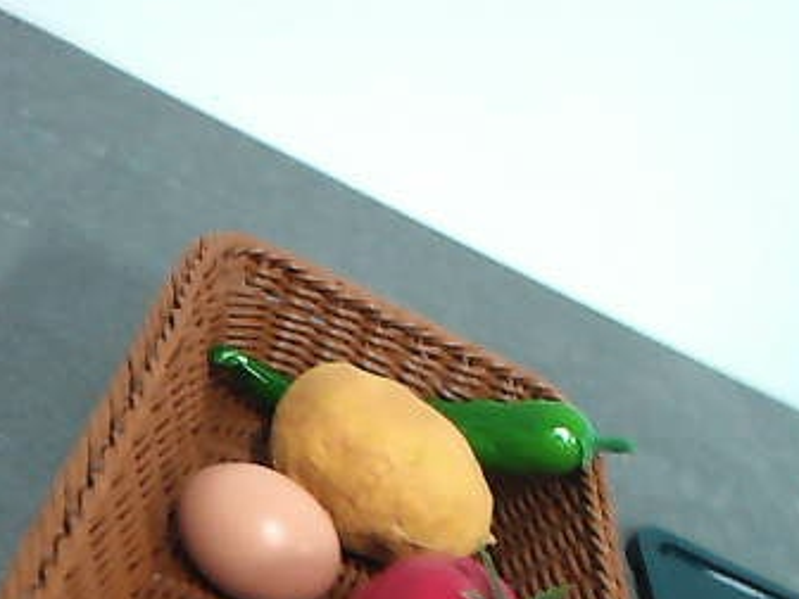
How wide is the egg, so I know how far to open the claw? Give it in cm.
I'd estimate 5.7 cm.
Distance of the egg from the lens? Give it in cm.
34.8 cm or so.
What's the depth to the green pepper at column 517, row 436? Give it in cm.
It's about 44.7 cm away.
